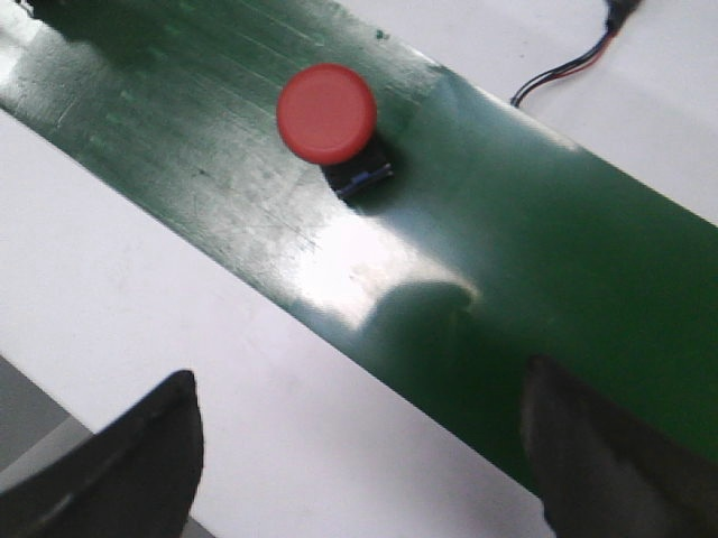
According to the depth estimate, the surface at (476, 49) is 34.2 cm from the camera.
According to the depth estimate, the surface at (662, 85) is 32.6 cm from the camera.
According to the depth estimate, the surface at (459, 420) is 25.9 cm from the camera.
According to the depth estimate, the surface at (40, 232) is 36.9 cm from the camera.
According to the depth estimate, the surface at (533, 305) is 25.8 cm from the camera.
